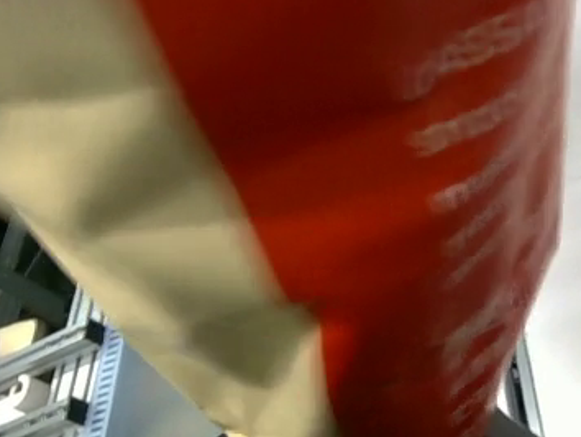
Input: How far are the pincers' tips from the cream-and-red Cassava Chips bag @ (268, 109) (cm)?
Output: 11.3 centimetres, roughly.
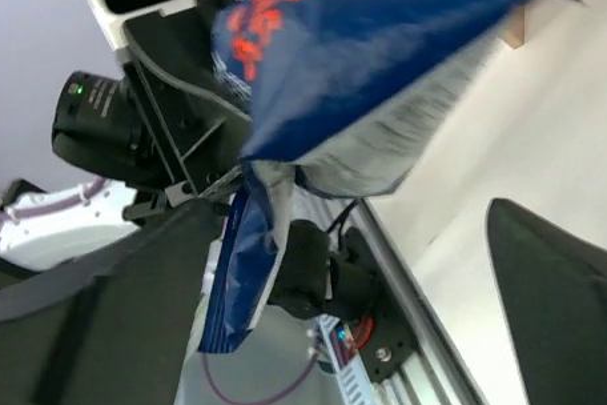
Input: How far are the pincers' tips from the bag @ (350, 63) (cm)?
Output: 4.3 centimetres, roughly.
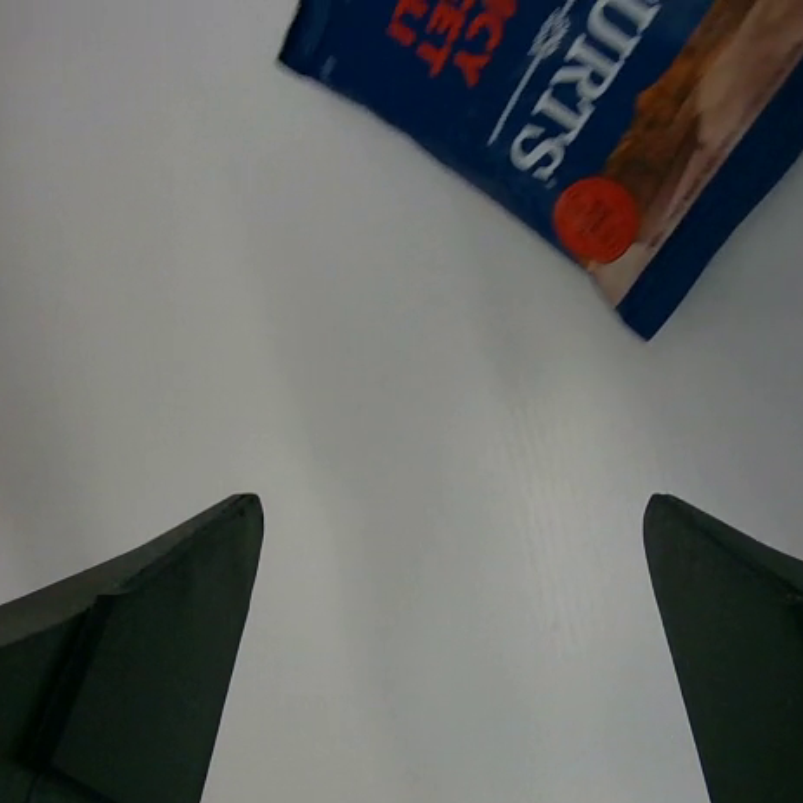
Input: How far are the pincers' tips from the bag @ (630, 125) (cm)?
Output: 15.6 centimetres, roughly.
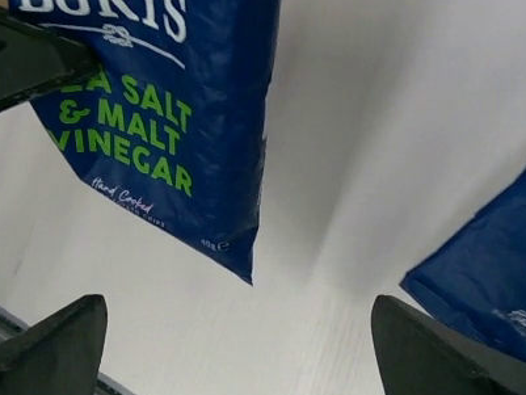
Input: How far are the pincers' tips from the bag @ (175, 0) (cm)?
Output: 10.9 centimetres, roughly.
